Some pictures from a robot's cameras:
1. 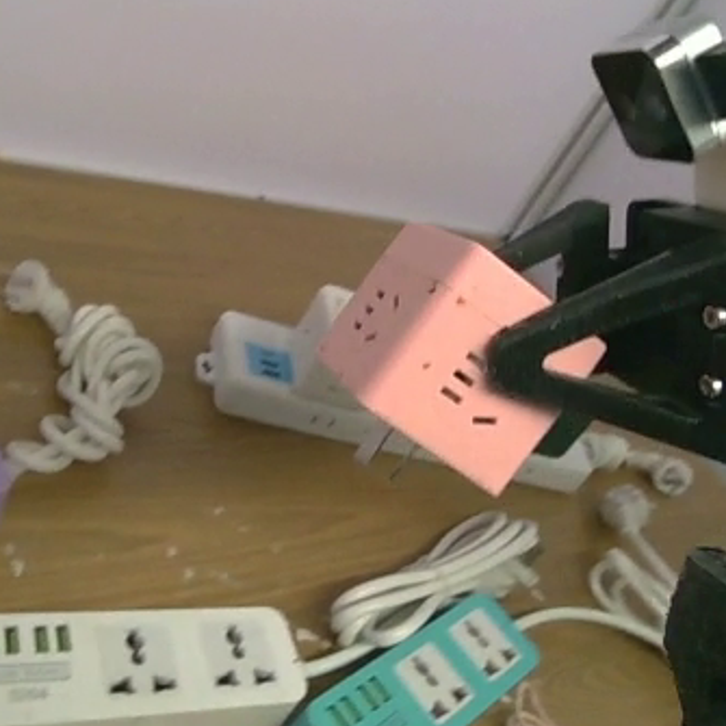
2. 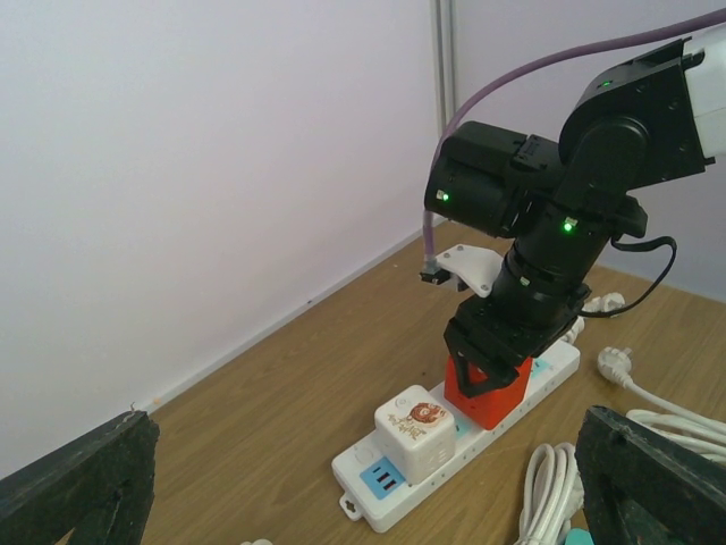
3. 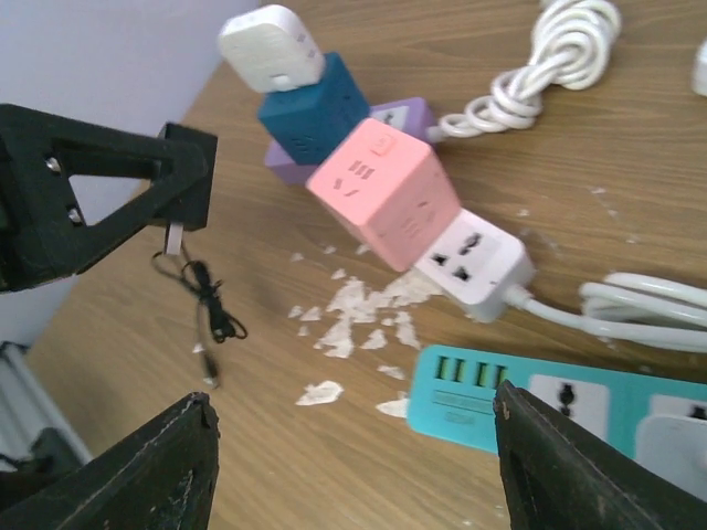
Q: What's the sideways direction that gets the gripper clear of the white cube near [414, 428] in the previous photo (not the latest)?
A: left
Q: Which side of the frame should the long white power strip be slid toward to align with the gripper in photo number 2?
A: left
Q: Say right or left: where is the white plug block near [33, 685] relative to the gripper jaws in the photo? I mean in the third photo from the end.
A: left
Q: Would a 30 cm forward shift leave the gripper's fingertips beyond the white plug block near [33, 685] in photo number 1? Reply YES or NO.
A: YES
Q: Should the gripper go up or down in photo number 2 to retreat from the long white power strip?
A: up
